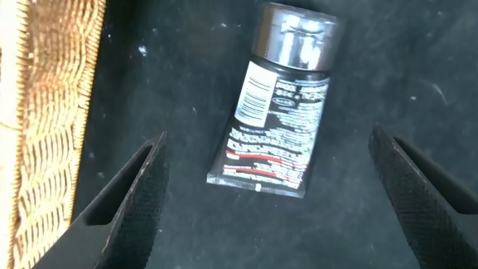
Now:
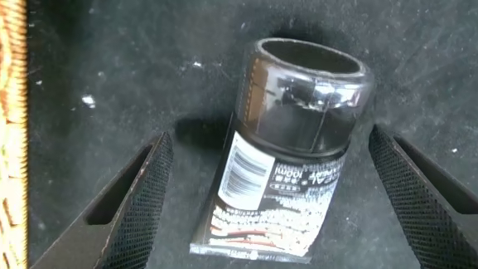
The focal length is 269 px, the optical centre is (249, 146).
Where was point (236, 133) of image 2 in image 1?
[250, 62]
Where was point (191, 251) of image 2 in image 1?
[208, 181]
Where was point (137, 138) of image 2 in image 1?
[175, 81]
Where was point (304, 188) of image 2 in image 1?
[297, 103]
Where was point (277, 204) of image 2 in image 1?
[277, 121]
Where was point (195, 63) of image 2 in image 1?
[222, 24]
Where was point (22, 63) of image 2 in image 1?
[101, 20]
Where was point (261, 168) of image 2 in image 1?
[266, 84]
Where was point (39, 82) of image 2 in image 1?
[109, 35]
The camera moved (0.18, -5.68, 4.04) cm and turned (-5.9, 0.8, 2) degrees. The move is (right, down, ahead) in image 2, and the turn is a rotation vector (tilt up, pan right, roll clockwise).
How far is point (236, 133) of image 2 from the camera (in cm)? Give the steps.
Same point in image 1: (250, 62)
Lens distortion: small
Corrected for the turn = (250, 62) rotated by (5.9, -0.8, -2) degrees = (243, 31)
Disparity in y = 31 − 133 = -102 px
Pixels from centre = 31 − 146 = -115 px
Depth = (focal length × move down − pixels from centre × move ahead) ÷ disparity = (269 × (-5.68) − (-115) × 4.04) ÷ (-102) = (-1527.92 − (-464.6)) ÷ (-102) = -1063.32 ÷ (-102) = 10.4 cm
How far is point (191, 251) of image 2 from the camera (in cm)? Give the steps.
Same point in image 1: (208, 181)
Lens distortion: small
Corrected for the turn = (208, 181) rotated by (5.9, -0.8, -2) degrees = (205, 155)
Disparity in y = 155 − 251 = -96 px
Pixels from centre = 155 − 146 = 9 px
Depth = (focal length × move down − pixels from centre × move ahead) ÷ disparity = (269 × (-5.68) − 9 × 4.04) ÷ (-96) = (-1527.92 − 36.36) ÷ (-96) = -1564.28 ÷ (-96) = 16.3 cm
